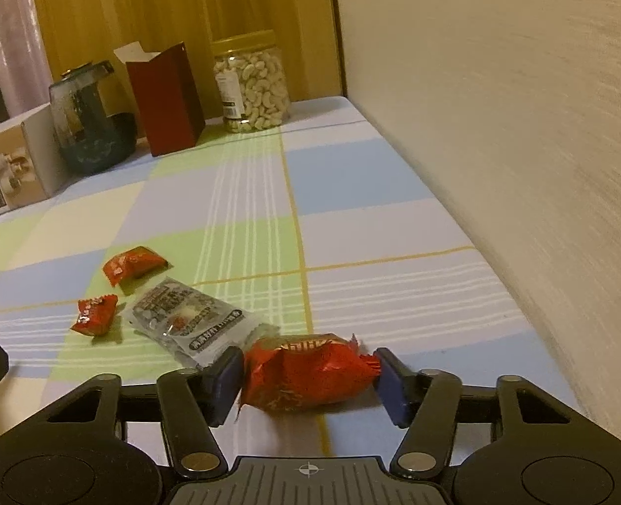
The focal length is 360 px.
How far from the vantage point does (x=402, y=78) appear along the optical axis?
1.072 ft

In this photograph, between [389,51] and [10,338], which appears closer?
[10,338]

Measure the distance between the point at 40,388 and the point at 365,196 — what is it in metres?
0.288

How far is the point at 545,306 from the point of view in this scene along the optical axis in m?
0.168

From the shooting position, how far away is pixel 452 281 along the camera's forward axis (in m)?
0.213

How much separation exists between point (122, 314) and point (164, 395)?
0.175 meters

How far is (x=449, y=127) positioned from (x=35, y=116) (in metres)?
0.562

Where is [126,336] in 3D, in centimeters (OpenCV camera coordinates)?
(-11.8, 5.3, 21.1)

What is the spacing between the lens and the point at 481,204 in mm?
231

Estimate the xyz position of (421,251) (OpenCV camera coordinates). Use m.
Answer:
(0.075, -0.001, 0.240)

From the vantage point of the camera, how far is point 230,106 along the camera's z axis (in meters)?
0.479

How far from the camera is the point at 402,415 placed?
0.312 ft

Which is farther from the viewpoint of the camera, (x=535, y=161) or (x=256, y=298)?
(x=256, y=298)

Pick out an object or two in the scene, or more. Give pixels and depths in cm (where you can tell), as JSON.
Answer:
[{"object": "large red packet", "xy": [304, 377], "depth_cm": 12.8}, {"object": "clear grey sachet", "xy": [188, 315]}, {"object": "wall", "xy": [531, 123], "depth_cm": 15.5}]

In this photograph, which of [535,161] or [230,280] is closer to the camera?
[535,161]

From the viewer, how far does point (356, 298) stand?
21.4 centimetres

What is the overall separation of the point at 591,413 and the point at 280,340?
0.151 metres

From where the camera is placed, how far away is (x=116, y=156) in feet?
1.594
